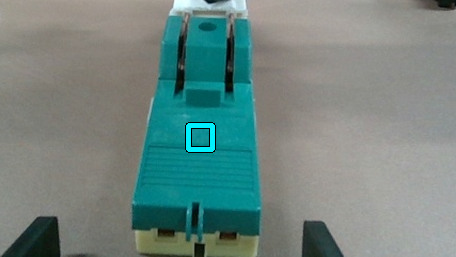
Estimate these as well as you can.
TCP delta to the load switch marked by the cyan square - 0.3 inches to the right; 1.7 inches up; 0.0 inches back
